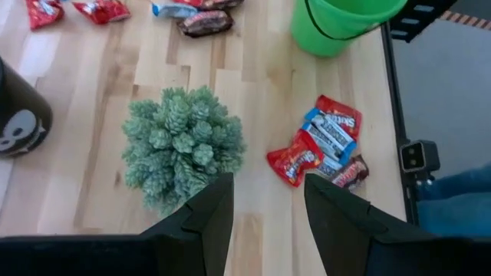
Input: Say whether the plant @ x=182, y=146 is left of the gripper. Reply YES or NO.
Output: YES
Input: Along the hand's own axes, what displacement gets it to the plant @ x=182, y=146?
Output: left by 0.075m, down by 0.034m and forward by 0.133m
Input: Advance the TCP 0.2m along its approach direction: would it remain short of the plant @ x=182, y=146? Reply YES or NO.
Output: NO
